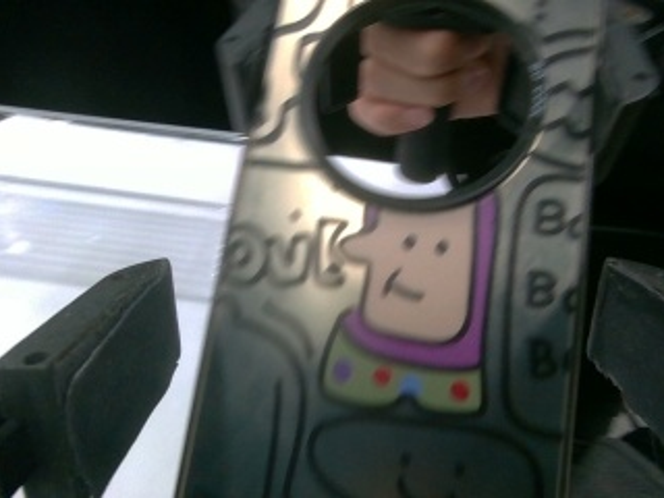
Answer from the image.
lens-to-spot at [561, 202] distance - 98 mm.
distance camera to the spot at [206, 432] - 96 mm.
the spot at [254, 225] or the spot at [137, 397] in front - The spot at [137, 397].
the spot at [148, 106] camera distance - 997 mm.
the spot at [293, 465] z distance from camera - 92 mm.
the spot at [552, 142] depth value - 101 mm.
